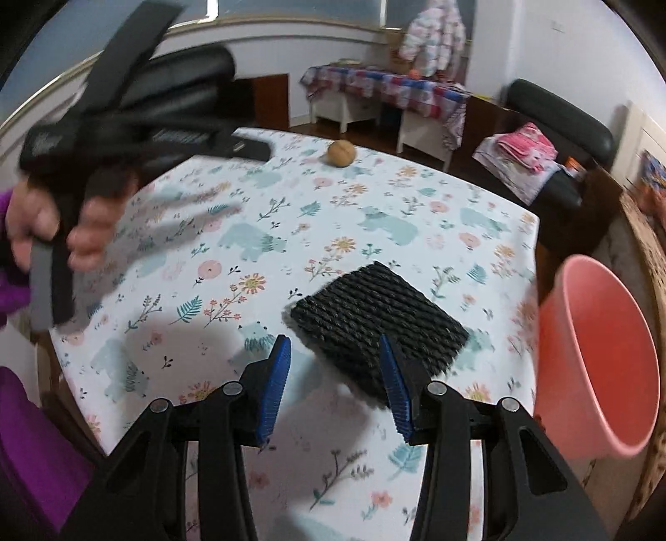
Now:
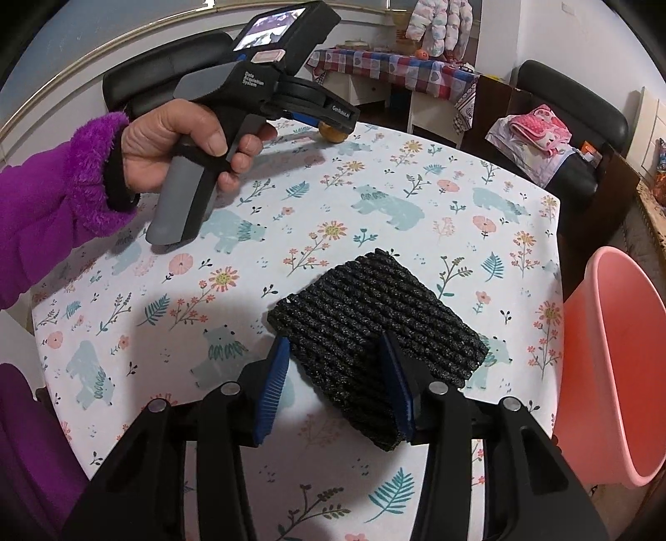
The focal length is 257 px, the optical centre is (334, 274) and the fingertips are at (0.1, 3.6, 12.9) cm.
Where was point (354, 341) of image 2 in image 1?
[360, 333]
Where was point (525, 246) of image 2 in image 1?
[504, 257]
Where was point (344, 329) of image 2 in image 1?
[352, 323]
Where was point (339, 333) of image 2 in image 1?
[349, 326]
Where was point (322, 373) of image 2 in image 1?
[343, 356]
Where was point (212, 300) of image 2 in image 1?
[244, 301]
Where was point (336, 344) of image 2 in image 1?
[348, 334]
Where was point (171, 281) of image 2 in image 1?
[202, 284]
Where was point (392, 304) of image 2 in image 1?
[391, 303]
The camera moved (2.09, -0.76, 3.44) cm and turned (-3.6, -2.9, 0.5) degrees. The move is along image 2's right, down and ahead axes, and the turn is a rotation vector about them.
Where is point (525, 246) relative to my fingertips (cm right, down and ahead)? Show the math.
In image 1: (504, 257)
Lens distortion: too large to triangulate
Estimated depth: about 17.8 cm
Right of the camera: about 16.7 cm
Down from the camera: about -2.5 cm
Offset = (right, down, depth) - fingertips = (16.7, -2.5, 17.8) - (0.1, 3.6, 12.9) = (16.6, -6.1, 4.9) cm
Between the fingers? no
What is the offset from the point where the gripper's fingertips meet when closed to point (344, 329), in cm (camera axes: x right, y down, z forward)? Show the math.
In image 1: (352, 323)
Lens distortion: small
With the camera's turn undone = (352, 323) rotated by (3.6, 2.9, -0.5) degrees = (365, 306)
Parallax in y = 306 - 329 = -23 px
Pixels from centre = 306 - 274 = 32 px
Depth = (focal length * move down - pixels from centre * move ahead) / parallax = (257 * (-0.76) - 32 * 3.44) / (-23) = (-195.32 - 110.08) / (-23) = -305.4 / (-23) = 13.3 cm
Right of the camera = (x - centre x) * depth / focal length = (344 - 334) * 13.3 / 257 = 0.5 cm
Down from the camera = (y - centre y) * depth / focal length = (329 - 274) * 13.3 / 257 = 2.8 cm
Offset = (right, down, depth) - fingertips = (0.5, 2.8, 13.3) - (0.1, 3.6, 12.9) = (0.4, -0.8, 0.4) cm
Between the fingers? maybe
